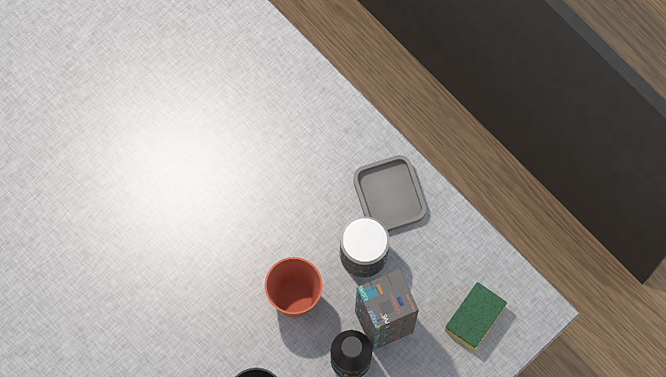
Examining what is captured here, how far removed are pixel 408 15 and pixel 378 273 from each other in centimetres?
78.3

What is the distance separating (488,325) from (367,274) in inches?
7.92

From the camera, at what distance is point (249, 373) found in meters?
3.26

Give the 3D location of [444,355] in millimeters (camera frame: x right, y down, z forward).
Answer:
(170, 255, 3354)

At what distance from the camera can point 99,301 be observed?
3.37 metres

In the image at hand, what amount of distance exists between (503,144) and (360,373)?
0.98 m

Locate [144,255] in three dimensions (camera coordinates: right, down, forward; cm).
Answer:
(-29.2, 10.4, 338.7)

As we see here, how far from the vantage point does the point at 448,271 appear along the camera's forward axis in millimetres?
3384

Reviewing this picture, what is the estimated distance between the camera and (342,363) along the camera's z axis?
3.25 m

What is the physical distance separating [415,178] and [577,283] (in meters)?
0.82

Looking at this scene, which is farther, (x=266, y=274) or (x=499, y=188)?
(x=499, y=188)

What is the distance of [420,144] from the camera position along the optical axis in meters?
4.17

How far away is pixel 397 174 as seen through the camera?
11.205 feet

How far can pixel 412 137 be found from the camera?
417.9cm

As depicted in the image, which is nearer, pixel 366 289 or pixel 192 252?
pixel 366 289

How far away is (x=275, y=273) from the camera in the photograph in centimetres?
330.3
